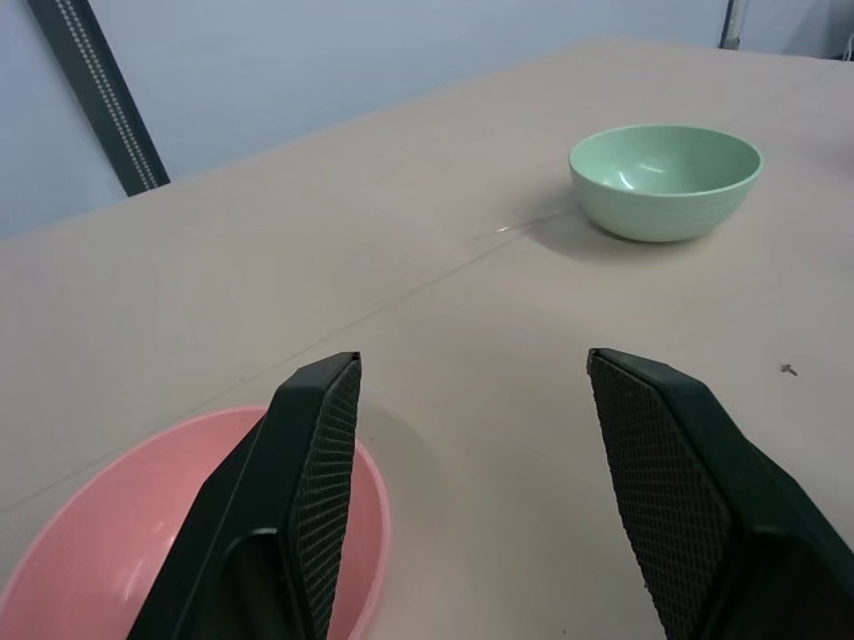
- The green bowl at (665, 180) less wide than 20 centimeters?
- yep
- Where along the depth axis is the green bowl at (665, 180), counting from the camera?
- Maybe 42.6 centimeters.
